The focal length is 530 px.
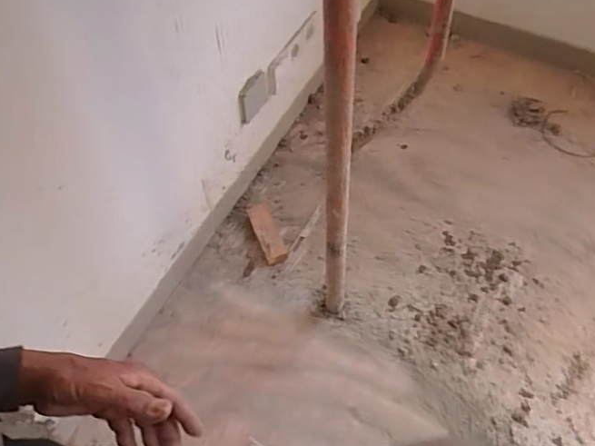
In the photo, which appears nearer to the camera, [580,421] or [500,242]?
[580,421]

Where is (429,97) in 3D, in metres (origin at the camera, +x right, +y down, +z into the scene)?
(0.402, -0.382, 1.614)

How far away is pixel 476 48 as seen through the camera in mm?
1717

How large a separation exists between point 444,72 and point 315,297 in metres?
0.869

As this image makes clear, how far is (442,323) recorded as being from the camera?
50.65 inches

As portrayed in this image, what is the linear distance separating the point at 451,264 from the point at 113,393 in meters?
1.062

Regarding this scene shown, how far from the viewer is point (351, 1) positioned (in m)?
0.620

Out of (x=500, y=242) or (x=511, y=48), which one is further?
(x=511, y=48)

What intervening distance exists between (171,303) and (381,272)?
0.532 meters

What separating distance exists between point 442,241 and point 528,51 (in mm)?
735

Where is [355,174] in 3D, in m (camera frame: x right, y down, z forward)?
(0.163, -0.135, 1.486)

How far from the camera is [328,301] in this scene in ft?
4.262

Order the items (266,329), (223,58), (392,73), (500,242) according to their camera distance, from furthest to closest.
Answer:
(392,73), (500,242), (266,329), (223,58)

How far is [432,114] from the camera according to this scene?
1.589 m

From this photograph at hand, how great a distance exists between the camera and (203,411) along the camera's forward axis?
3.931 ft

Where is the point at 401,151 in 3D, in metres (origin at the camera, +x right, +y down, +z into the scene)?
(0.300, -0.207, 1.531)

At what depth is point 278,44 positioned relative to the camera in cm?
127.9

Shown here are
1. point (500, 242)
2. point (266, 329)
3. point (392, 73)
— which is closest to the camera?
point (266, 329)

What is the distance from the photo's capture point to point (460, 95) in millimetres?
1639

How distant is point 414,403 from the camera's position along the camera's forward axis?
1173 millimetres

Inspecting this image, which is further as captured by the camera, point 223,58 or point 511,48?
point 511,48

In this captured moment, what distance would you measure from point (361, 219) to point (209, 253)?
1.355ft

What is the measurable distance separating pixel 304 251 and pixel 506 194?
1.939ft
